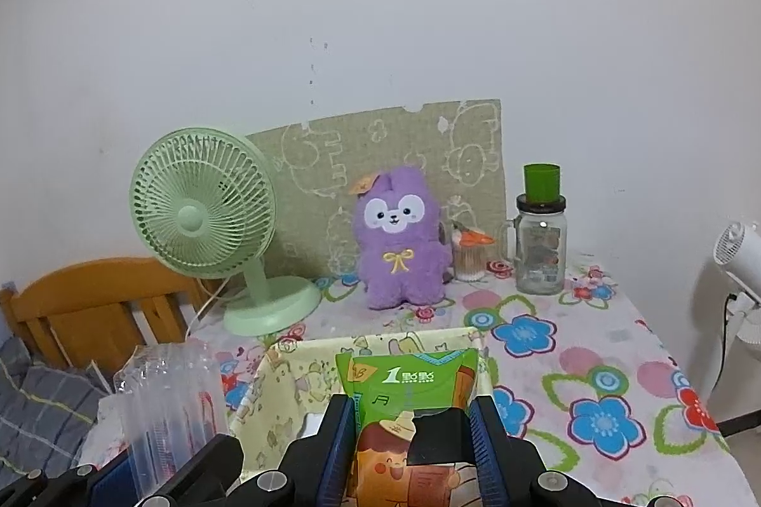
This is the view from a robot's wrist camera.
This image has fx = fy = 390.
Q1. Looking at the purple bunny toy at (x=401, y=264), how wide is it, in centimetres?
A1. It measures about 12.1 cm.

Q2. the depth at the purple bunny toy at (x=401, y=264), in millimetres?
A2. About 554 mm.

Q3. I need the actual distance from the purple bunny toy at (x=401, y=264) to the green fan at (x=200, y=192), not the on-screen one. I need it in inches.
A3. About 11.5 in, straight-line.

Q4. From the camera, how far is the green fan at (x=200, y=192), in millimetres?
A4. Around 409 mm.

